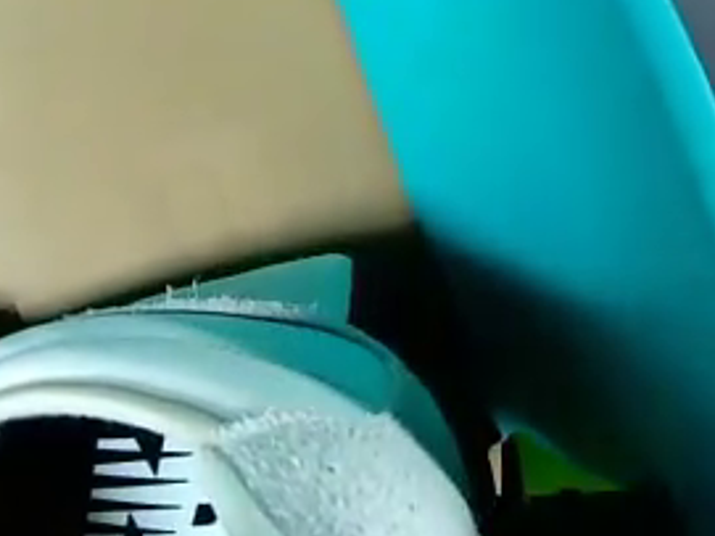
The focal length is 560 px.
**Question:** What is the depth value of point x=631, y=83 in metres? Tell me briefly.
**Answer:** 0.055 m or so.

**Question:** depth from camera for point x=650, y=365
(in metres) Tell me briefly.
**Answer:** About 0.075 m.

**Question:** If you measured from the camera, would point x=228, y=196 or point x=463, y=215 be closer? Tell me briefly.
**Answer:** That's point x=463, y=215.

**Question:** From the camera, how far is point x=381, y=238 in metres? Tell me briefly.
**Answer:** The camera is 0.179 m from point x=381, y=238.

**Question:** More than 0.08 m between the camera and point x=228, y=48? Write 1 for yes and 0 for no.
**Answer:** 1

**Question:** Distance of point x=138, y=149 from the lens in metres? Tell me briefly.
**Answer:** Maybe 0.176 m.

